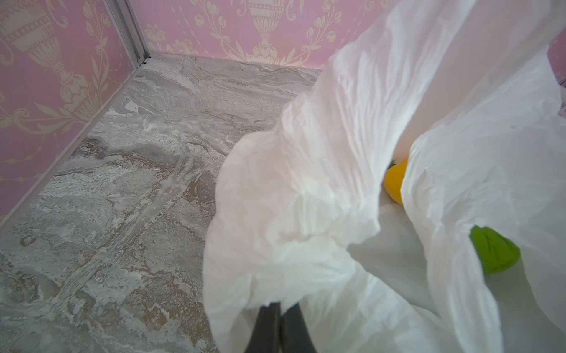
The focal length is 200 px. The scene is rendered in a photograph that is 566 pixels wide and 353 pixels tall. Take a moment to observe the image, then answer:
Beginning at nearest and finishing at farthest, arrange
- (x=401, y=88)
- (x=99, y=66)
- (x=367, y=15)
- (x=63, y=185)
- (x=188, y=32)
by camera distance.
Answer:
(x=401, y=88)
(x=63, y=185)
(x=99, y=66)
(x=367, y=15)
(x=188, y=32)

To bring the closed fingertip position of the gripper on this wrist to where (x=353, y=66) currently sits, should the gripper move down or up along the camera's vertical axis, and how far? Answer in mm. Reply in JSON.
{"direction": "up", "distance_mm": 92}

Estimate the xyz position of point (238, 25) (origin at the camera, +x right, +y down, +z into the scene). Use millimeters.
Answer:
(-101, -337, 481)

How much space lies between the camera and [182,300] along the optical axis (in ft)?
0.677

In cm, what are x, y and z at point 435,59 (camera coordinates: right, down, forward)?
(6.0, -4.2, 7.7)

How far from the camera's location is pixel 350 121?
76 mm

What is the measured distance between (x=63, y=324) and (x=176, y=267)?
0.331 feet

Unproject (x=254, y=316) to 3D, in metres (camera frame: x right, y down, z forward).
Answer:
(-0.009, 0.046, 0.068)

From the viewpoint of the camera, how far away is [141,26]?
48.6 centimetres

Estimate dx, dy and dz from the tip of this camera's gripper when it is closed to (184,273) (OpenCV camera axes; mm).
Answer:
(-107, 54, 126)

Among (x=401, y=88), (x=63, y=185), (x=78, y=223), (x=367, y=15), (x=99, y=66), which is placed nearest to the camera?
(x=401, y=88)

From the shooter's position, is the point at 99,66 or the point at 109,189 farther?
the point at 99,66

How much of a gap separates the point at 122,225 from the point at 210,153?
0.146m

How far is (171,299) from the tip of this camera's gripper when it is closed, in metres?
0.174

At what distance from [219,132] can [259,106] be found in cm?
10.2

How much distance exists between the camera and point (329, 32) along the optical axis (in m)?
0.488

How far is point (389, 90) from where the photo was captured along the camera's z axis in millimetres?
78

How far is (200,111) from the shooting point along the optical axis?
0.381 m

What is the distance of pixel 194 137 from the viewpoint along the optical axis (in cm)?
34.1

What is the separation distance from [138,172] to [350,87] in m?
0.318

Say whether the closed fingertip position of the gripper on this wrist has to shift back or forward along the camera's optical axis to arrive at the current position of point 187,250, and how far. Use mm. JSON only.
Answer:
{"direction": "forward", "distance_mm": 141}

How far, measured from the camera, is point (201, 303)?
20.6cm

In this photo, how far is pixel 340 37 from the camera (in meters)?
0.497

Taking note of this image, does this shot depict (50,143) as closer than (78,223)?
No

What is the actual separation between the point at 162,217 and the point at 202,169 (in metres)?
0.083

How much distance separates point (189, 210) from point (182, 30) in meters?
0.457
